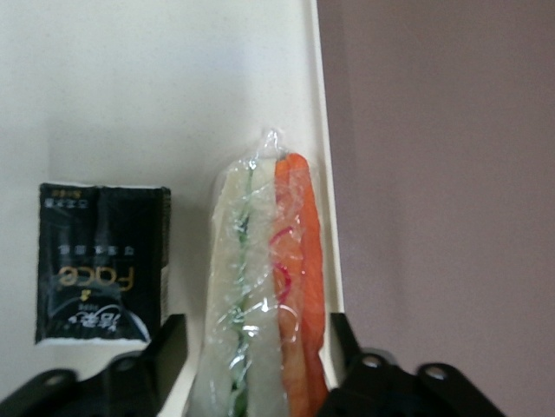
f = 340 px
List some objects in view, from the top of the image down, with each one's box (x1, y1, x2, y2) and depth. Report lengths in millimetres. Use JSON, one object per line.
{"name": "plastic-wrapped sandwich", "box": [187, 133, 328, 417], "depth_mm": 137}
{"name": "black tissue packet", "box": [36, 183, 171, 342], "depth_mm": 148}

